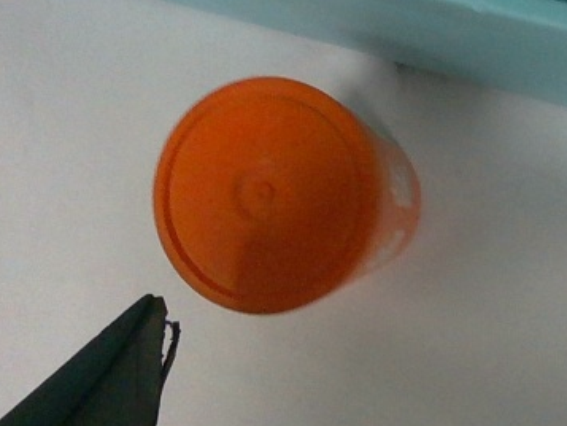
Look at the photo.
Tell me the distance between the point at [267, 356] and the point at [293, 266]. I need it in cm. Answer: 9.5 cm
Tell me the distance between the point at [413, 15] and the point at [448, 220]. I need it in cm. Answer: 9.3 cm
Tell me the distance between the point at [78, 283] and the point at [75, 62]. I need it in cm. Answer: 7.8 cm
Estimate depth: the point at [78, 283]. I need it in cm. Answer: 22.8 cm
